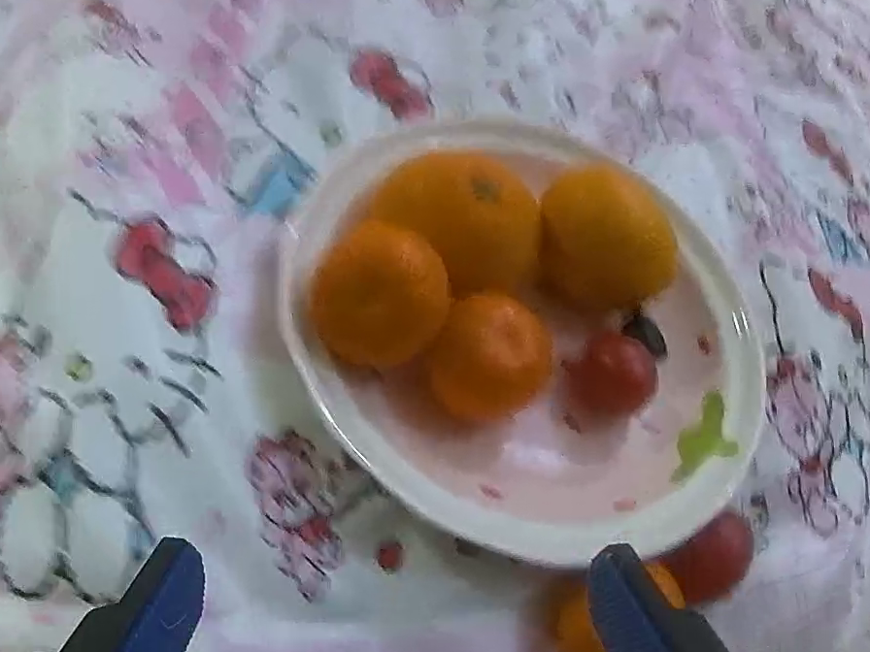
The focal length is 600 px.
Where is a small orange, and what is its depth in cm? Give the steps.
Location: (382, 288)
Edge pixels: (324, 342), (434, 251)
Span in the image = √((434 − 324)² + (342 − 251)²) = 143 px
Actual span ≈ 4.4 cm
Distance = focal length × actual span ÷ span in the image = 600 × 4.4 ÷ 143 = 18.5 cm
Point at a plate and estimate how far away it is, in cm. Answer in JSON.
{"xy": [544, 486], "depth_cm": 20.3}
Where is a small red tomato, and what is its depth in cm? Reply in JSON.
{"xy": [614, 376], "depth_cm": 20.9}
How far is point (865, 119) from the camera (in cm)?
34.5
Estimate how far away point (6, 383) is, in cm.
16.5
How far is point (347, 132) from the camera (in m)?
0.254
